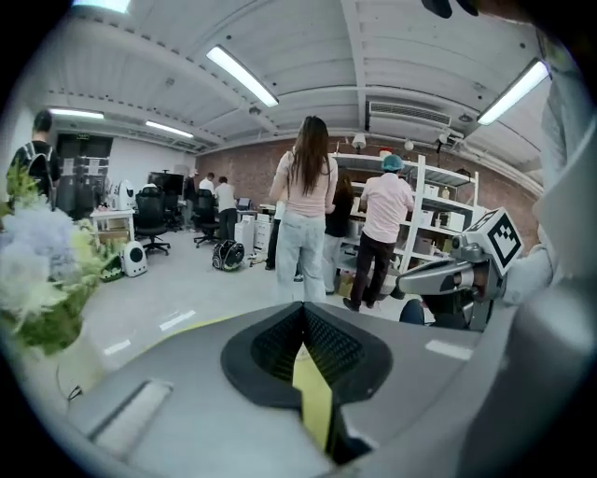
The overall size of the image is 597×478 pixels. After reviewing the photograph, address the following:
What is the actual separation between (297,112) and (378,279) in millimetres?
3094

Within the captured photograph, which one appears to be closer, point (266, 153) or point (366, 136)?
point (366, 136)

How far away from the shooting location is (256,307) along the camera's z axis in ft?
4.07

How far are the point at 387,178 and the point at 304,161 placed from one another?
810mm

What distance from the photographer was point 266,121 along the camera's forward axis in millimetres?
2497

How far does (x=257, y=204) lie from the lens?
3.27 meters

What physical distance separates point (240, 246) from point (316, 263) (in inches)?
47.67

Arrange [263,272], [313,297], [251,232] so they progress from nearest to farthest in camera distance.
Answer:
[313,297], [263,272], [251,232]

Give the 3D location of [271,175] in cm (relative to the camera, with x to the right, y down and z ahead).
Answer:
(-66.8, -138.6, 305.7)

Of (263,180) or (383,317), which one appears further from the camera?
(263,180)

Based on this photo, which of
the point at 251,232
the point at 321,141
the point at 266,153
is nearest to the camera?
the point at 321,141

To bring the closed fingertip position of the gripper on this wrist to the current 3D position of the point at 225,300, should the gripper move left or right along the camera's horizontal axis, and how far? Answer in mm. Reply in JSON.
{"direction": "left", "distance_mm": 768}

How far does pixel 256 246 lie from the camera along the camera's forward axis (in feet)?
9.19

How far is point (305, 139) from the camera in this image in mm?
774

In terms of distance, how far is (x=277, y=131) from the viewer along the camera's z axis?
2785 mm

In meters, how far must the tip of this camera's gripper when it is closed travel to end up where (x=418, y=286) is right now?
0.16

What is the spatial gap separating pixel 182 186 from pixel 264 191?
10.533ft

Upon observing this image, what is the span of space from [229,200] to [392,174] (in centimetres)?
269.7

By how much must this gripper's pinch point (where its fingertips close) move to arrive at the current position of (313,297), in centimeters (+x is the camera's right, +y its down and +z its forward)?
(9.5, 43.9, 97.0)

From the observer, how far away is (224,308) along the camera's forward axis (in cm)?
113.3

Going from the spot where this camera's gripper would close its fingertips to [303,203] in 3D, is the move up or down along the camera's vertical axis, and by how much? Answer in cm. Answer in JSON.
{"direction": "up", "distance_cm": 26.0}

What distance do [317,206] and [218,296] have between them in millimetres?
1310

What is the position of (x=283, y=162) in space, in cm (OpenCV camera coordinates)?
(-11.5, -46.9, 83.8)

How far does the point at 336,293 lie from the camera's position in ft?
5.42

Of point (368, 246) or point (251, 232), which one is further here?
point (251, 232)

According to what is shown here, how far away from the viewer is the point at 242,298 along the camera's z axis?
1332mm

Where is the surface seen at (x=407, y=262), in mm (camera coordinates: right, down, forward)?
(1525, 382, 1736)
